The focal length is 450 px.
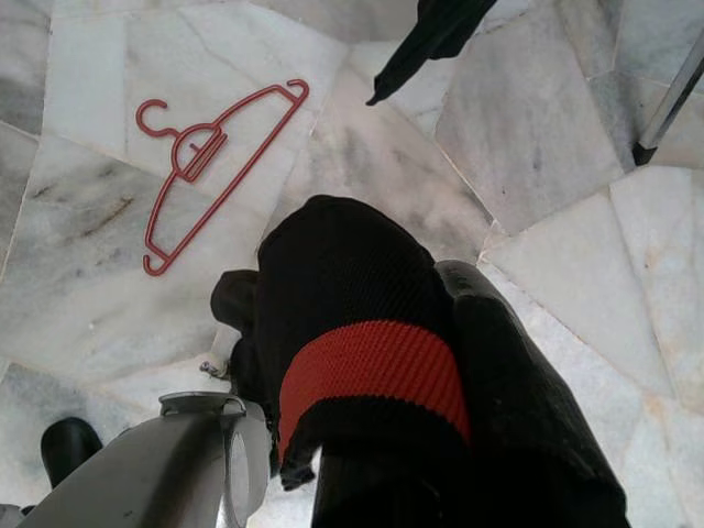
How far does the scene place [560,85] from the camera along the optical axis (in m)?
0.750

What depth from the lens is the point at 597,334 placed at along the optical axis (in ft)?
2.373

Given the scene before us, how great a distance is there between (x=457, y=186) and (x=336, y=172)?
193 millimetres

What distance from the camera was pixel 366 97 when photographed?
27.79 inches

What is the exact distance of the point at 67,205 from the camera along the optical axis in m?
0.645

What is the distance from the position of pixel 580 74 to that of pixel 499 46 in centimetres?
14.7

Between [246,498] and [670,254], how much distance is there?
0.766 metres

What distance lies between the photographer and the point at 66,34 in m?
0.672

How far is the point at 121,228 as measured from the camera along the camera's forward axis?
647 mm

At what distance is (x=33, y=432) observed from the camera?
23.88 inches

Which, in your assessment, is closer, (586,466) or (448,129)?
(586,466)

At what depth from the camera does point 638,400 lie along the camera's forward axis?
724 millimetres

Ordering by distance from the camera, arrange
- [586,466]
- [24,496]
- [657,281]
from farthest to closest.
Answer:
1. [657,281]
2. [24,496]
3. [586,466]

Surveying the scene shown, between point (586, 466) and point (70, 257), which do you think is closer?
point (586, 466)

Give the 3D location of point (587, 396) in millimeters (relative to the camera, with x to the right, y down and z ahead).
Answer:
(372, 219, 713)

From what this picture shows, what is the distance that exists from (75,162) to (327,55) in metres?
0.412

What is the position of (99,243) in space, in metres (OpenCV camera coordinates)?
(-0.369, -0.023, 0.643)
